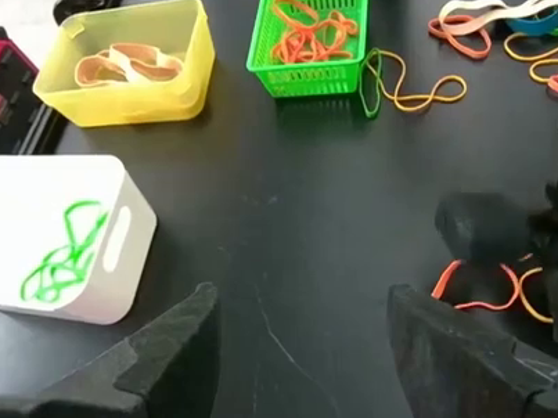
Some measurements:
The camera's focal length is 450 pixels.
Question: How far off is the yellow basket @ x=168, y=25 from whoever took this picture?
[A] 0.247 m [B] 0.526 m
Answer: B

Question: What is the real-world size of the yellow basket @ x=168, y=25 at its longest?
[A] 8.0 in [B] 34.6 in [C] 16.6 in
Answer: A

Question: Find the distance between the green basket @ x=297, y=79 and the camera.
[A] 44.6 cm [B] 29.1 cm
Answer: A

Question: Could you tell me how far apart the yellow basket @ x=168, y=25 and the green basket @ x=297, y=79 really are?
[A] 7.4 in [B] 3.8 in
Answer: A

